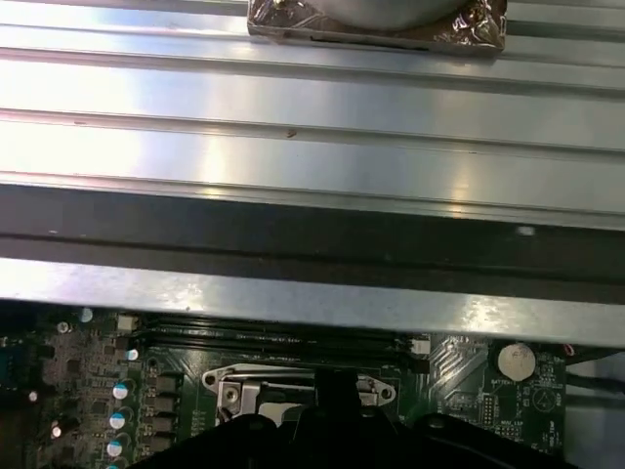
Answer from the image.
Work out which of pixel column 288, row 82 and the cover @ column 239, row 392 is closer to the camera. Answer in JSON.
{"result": "cover @ column 239, row 392"}
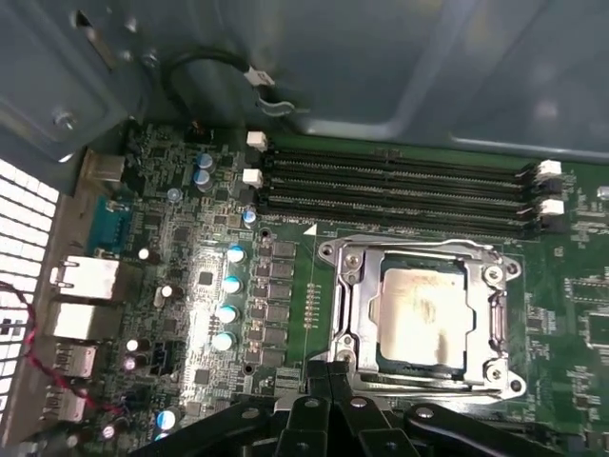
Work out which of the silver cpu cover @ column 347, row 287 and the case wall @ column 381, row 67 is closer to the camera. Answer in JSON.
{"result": "case wall"}
